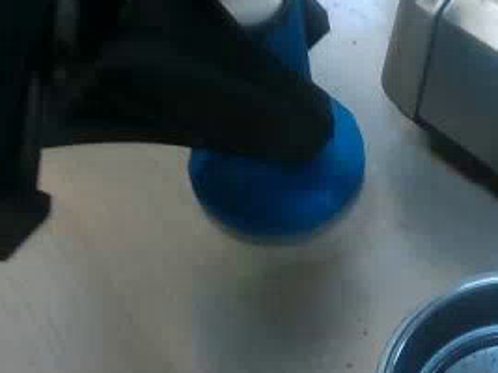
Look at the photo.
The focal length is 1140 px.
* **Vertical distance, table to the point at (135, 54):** 11.6 cm
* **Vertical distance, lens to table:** 27.3 cm
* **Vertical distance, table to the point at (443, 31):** 5.2 cm
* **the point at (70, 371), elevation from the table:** 0.0 cm
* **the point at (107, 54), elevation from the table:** 11.9 cm
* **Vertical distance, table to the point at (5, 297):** 0.0 cm
